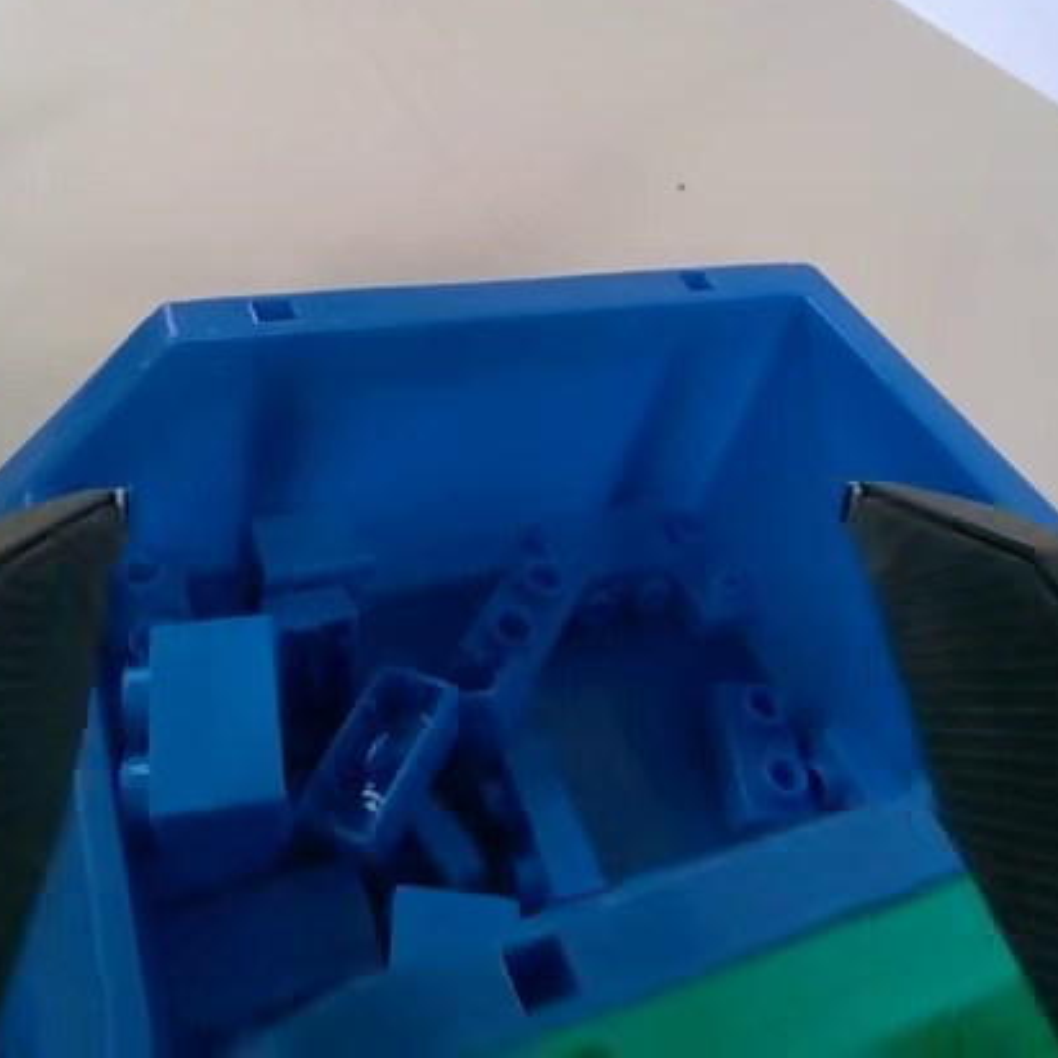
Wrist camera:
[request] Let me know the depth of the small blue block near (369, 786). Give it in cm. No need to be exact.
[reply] 18 centimetres
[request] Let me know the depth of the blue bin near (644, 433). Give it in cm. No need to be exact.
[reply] 24 centimetres
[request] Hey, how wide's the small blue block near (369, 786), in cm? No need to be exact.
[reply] 2 centimetres
